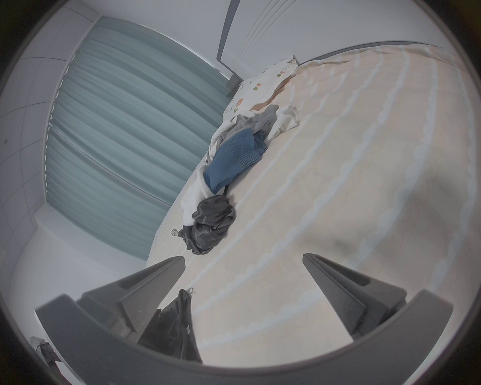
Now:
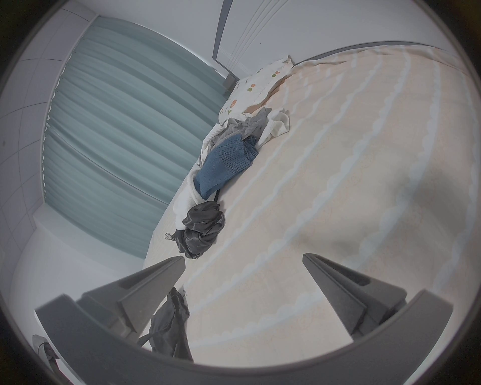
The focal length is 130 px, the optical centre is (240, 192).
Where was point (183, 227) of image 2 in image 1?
[192, 222]
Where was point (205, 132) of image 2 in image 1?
[208, 132]
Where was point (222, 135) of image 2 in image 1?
[231, 130]
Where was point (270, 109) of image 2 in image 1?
[277, 106]
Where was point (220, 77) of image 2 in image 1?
[224, 79]
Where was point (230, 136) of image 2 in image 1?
[240, 131]
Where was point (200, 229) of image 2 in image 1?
[210, 223]
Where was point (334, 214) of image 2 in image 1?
[350, 197]
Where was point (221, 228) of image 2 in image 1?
[232, 222]
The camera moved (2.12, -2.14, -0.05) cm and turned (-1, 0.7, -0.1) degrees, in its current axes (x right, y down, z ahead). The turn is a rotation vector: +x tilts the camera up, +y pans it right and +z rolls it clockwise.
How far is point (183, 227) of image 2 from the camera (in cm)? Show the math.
In image 1: (192, 222)
Lens distortion: small
Without the rotation = (192, 222) rotated by (1, -0.7, 0.1) degrees = (190, 220)
Parallax in x = 190 - 183 = 7 px, too small to triangulate
Estimated depth ≈ 34.7 cm
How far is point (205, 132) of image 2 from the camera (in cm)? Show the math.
In image 1: (208, 132)
Lens distortion: too large to triangulate
Estimated depth ≈ 136.3 cm
